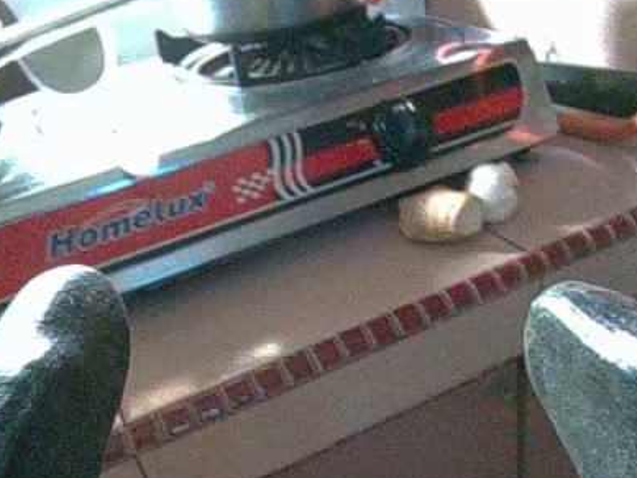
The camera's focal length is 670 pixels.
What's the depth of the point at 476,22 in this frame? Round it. 84 cm
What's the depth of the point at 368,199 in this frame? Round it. 48 cm
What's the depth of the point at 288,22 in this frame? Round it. 57 cm
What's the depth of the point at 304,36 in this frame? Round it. 58 cm
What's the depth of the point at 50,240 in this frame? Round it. 42 cm
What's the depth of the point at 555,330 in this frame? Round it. 9 cm
